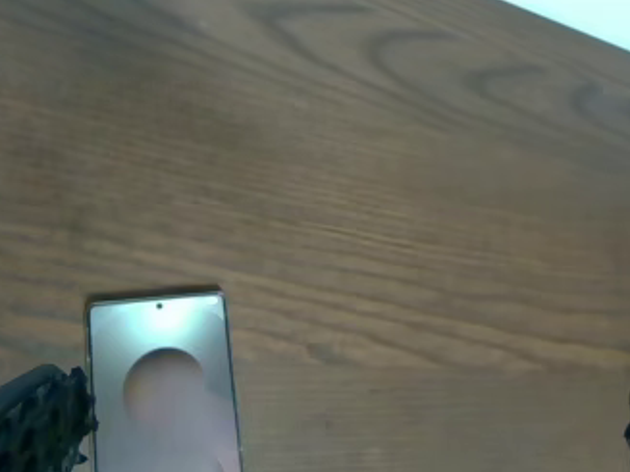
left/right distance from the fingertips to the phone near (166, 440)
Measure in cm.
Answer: left 10.4 cm
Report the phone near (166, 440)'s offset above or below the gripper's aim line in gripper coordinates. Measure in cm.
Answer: down 19.9 cm
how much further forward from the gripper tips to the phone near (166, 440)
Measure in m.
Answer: 0.168 m
